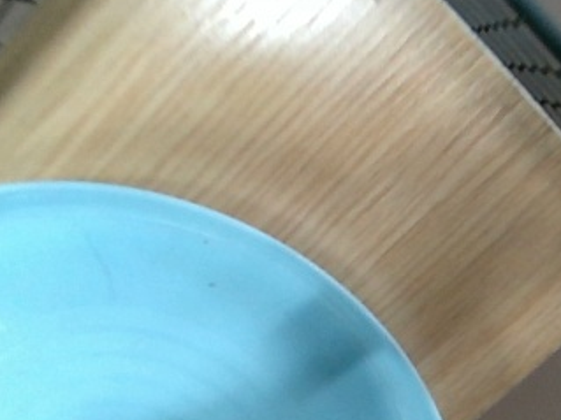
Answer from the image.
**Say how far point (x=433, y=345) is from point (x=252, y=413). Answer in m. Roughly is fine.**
0.05 m

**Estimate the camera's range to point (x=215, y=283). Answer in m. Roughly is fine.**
0.17 m

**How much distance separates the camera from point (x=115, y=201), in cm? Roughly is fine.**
17 cm

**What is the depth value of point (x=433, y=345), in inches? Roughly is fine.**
7 in

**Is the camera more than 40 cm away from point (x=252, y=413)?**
No

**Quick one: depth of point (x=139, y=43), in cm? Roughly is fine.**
17 cm

